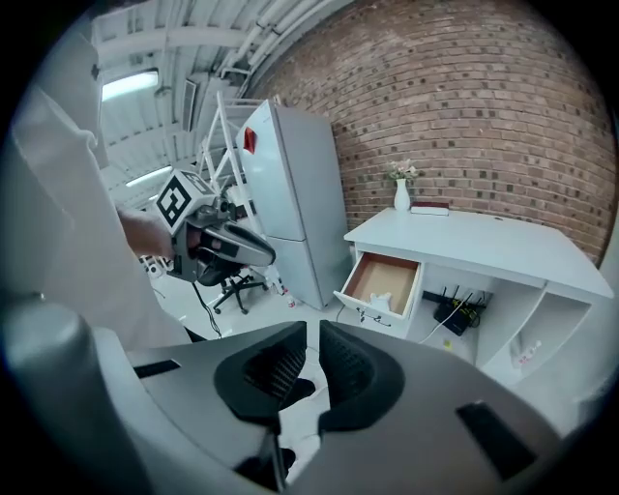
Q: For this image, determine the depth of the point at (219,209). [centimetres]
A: 21.4 centimetres
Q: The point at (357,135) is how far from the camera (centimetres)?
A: 99.6 centimetres
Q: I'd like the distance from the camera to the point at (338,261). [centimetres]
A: 138.6 centimetres
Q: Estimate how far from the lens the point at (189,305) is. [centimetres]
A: 181.1 centimetres
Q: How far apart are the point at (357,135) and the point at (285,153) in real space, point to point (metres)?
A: 0.653 metres
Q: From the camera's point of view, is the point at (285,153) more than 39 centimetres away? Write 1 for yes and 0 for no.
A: 1
